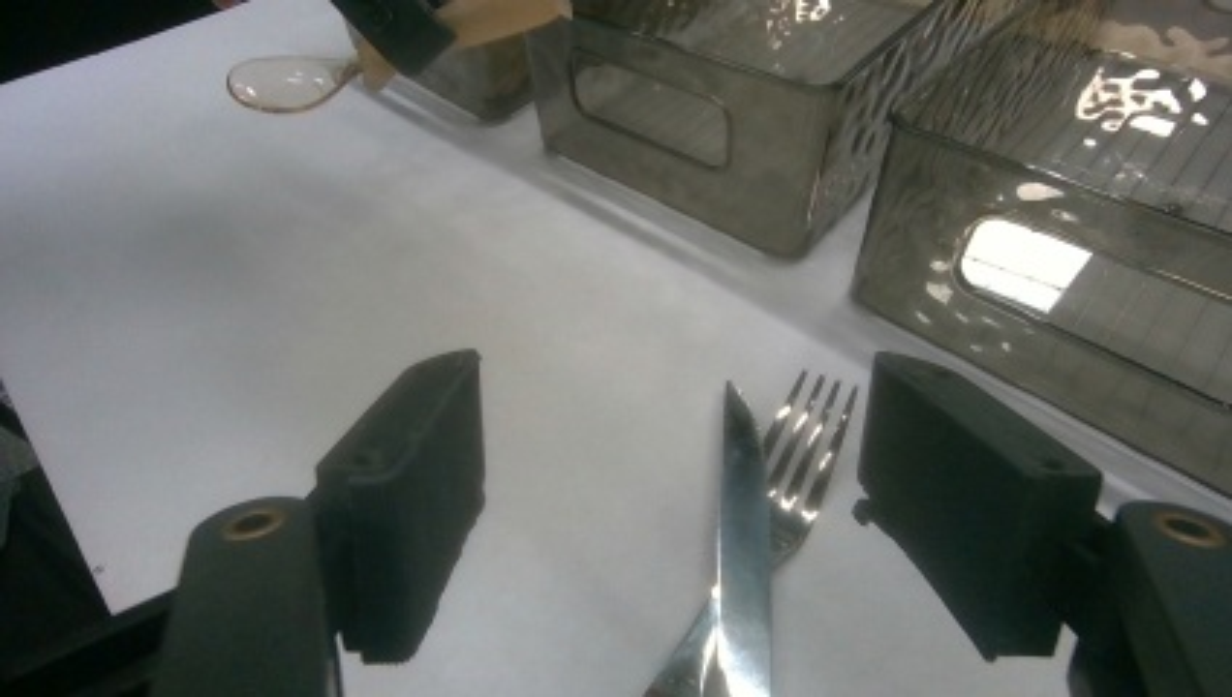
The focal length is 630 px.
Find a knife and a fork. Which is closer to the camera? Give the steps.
Knife: at (742, 588), depth ≈ 17.0 cm
Fork: at (794, 489), depth ≈ 19.2 cm
Depths: 17.0 < 19.2
Closer: knife
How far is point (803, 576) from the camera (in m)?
0.177
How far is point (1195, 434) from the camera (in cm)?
17.4
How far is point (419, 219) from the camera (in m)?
0.294
